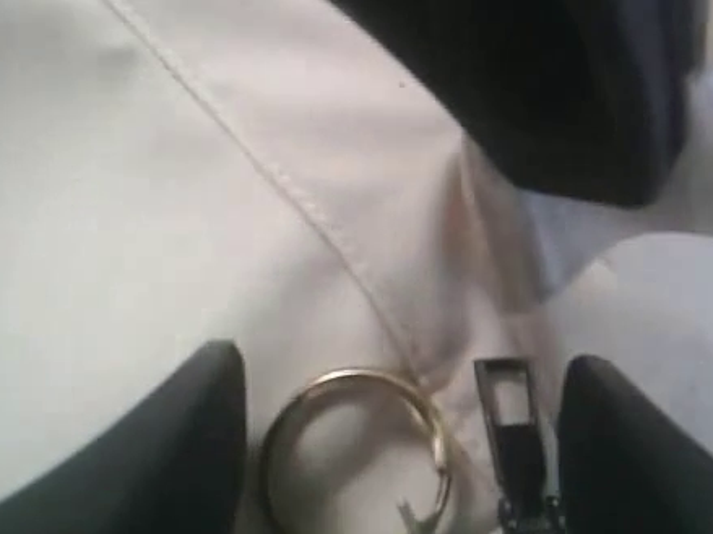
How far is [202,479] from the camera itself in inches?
4.05

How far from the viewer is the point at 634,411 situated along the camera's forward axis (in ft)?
0.32

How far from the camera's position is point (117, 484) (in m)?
0.08

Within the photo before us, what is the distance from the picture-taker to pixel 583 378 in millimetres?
107

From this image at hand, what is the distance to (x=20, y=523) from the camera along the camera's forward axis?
7.7 centimetres

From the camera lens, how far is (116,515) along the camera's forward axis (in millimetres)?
76

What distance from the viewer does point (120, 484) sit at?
0.270 feet

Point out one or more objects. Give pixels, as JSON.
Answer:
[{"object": "gold ring", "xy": [358, 465]}]

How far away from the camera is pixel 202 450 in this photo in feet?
0.34
